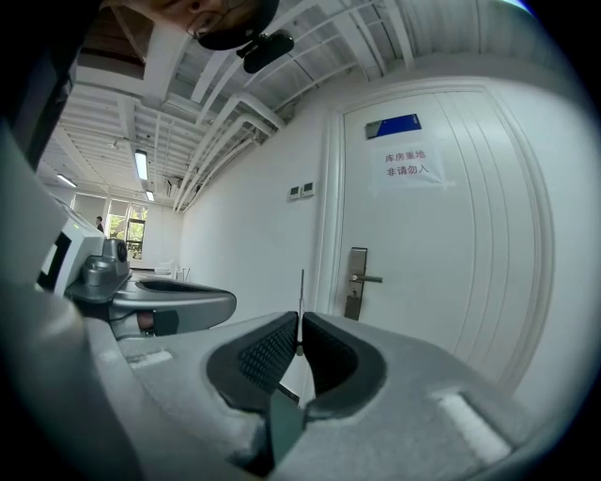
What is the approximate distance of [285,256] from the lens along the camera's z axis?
34.35 inches

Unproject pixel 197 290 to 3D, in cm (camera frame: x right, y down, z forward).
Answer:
(-9.3, 4.4, 10.5)

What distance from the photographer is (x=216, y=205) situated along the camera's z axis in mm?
1849

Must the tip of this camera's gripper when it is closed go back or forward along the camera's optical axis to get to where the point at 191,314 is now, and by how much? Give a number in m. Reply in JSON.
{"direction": "back", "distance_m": 0.025}

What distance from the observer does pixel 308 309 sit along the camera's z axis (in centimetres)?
71.8

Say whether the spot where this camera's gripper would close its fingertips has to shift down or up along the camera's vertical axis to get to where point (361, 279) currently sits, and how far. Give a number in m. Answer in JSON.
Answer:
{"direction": "down", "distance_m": 0.112}

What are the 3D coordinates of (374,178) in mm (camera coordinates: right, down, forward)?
(332, -287, 581)

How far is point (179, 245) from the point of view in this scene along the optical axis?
378.7 cm

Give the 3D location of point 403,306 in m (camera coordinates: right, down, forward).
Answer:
(0.397, 0.258, 0.458)

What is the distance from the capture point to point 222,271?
1.466 metres

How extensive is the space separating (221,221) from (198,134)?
1.223m

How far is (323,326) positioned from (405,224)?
0.582 meters

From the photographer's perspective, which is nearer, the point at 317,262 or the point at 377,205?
the point at 377,205

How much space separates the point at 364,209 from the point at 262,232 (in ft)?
2.433

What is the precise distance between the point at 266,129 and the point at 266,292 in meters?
1.418

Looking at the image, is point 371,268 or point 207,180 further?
point 207,180

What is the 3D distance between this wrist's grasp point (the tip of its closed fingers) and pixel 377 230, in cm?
56.8

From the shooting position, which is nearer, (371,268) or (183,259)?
(371,268)

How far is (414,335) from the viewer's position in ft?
1.328

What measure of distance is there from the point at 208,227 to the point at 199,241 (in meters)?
0.531

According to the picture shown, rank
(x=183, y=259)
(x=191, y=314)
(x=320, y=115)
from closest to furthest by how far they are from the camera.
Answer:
(x=191, y=314) < (x=320, y=115) < (x=183, y=259)

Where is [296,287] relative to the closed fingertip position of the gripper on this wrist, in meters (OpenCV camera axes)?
(-0.027, 0.217, 0.684)

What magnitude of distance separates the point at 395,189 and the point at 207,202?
278.1cm

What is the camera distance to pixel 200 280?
204.5 centimetres

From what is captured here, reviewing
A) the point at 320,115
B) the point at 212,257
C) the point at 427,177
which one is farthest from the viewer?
the point at 212,257

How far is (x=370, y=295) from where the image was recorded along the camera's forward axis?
1.799 ft

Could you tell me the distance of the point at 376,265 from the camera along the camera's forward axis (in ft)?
1.805
